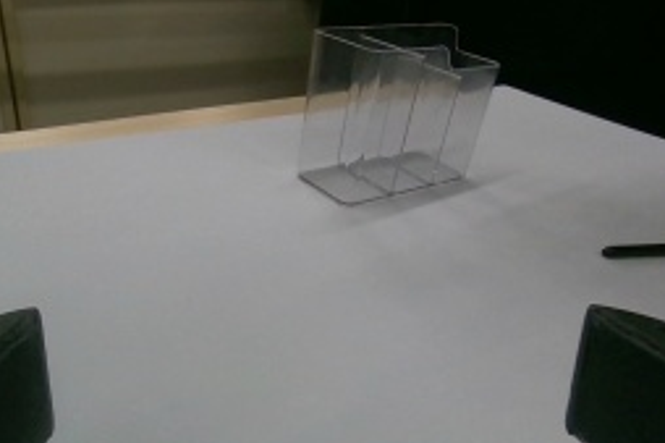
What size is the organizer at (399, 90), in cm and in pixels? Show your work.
Real size ≈ 12.2 cm
Opposite edges: (388, 195), (409, 26)
Size in pixels = √((409 − 388)² + (195 − 26)²) = 170 px
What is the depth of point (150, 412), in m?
0.221
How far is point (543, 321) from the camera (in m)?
0.292
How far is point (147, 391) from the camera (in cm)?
23.0
